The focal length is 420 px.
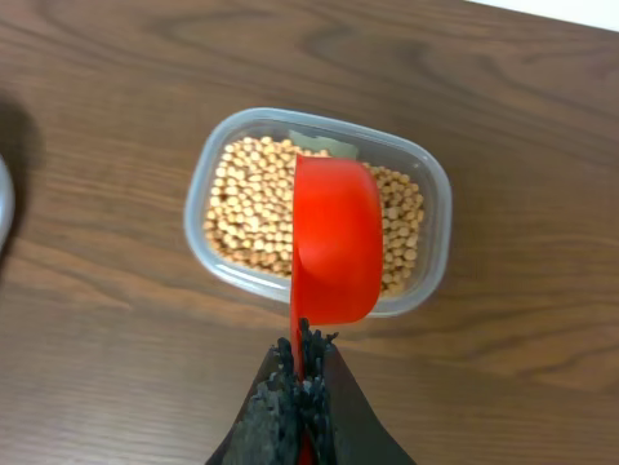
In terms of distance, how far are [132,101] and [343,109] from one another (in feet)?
0.591

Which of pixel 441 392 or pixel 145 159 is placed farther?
pixel 145 159

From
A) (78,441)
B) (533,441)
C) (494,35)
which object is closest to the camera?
(78,441)

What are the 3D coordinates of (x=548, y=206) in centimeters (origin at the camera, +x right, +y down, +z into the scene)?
(20.3, -2.3, 36.4)

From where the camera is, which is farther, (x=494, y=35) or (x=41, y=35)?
(x=494, y=35)

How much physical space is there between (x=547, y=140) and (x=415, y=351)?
0.231m

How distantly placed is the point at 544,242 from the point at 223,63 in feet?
1.025

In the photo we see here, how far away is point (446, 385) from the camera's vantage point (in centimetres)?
30.6

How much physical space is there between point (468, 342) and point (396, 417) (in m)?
0.078

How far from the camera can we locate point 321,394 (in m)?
0.071

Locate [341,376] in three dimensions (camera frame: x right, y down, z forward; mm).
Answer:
(6, 26, 75)

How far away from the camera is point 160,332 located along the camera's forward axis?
291 mm

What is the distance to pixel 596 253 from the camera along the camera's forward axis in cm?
35.6

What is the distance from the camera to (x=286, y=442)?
0.208 feet

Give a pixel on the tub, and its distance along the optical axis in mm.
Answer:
(430, 264), 259 mm

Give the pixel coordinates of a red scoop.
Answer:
(335, 239)

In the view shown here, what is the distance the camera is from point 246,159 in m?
0.275

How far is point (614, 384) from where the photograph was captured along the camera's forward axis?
0.324m

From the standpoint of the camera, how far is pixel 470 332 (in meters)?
0.321
